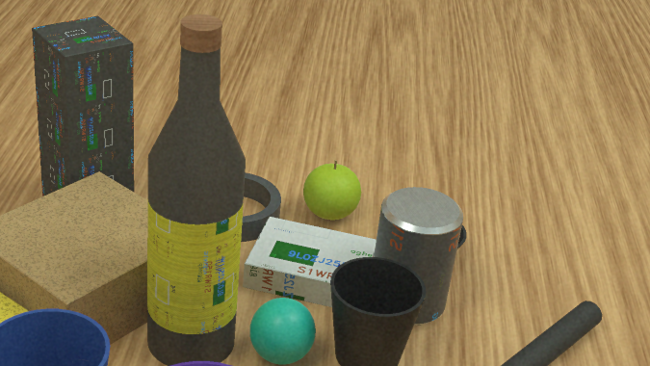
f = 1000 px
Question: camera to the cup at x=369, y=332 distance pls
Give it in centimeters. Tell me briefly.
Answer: Somewhere near 82.4 cm.

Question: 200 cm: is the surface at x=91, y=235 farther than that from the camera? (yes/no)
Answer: no

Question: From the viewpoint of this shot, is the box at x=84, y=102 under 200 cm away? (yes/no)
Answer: yes

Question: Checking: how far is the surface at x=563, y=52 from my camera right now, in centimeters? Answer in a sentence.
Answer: The depth is 150.6 cm.

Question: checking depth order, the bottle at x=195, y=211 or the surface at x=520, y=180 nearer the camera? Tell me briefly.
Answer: Looks like the bottle at x=195, y=211.

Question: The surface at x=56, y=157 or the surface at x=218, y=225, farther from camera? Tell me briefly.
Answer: The surface at x=56, y=157, I'd say.

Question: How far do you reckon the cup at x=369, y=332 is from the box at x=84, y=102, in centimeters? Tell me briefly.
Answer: Just about 34.2 cm.

